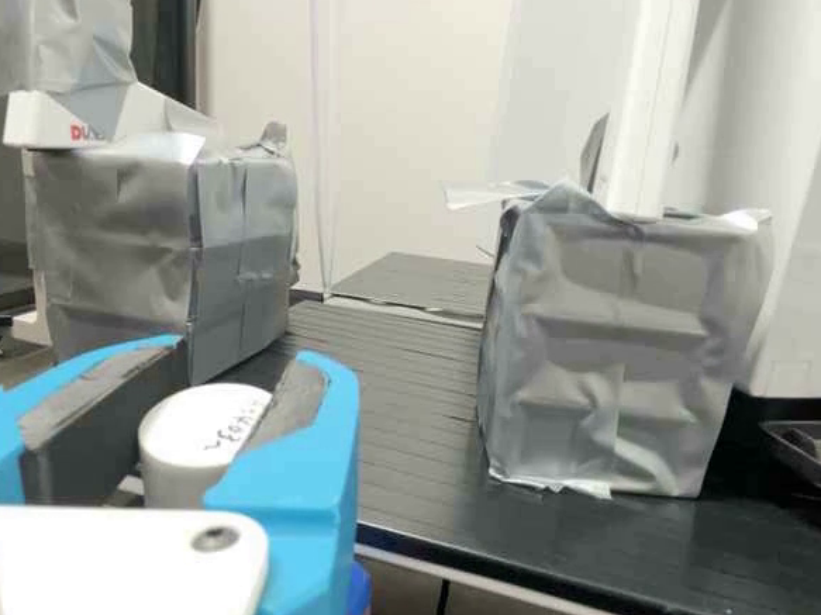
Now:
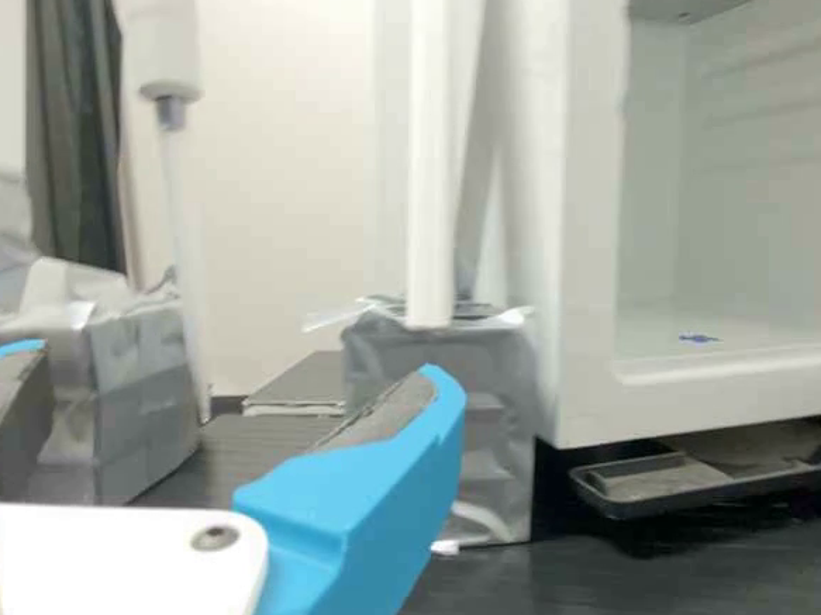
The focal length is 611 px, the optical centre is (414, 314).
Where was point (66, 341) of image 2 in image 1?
[170, 179]
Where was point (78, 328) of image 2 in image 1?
[185, 164]
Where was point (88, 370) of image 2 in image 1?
[190, 219]
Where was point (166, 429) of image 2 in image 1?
[260, 304]
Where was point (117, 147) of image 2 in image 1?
[199, 3]
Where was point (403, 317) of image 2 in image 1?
[599, 201]
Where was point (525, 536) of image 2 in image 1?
[695, 492]
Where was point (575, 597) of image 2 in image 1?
[778, 579]
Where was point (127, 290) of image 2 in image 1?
[225, 141]
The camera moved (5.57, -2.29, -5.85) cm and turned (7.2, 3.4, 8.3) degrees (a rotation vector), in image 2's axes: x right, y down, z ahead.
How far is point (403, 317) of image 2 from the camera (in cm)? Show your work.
Same point in image 1: (599, 201)
Lens distortion: small
With the camera's turn undone = (599, 201) rotated by (-7.2, -3.4, -8.3) degrees = (545, 258)
Parallax in x = 545 − 403 = 142 px
Pixels from centre = 545 − 414 = 131 px
Depth = (focal length × move right − pixels from centre × move ahead) / parallax = (611 × 5.57 − 131 × (-5.85)) / 142 = (3403.27 − (-766.35)) / 142 = 4169.62 / 142 = 29.4 cm
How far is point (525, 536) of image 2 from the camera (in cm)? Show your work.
Same point in image 1: (695, 492)
Lens distortion: small
With the camera's turn undone = (695, 492) rotated by (-7.2, -3.4, -8.3) degrees = (691, 531)
Parallax in x = 691 − 525 = 166 px
Pixels from centre = 691 − 414 = 277 px
Depth = (focal length × move right − pixels from centre × move ahead) / parallax = (611 × 5.57 − 277 × (-5.85)) / 166 = (3403.27 − (-1620.45)) / 166 = 5023.72 / 166 = 30.3 cm
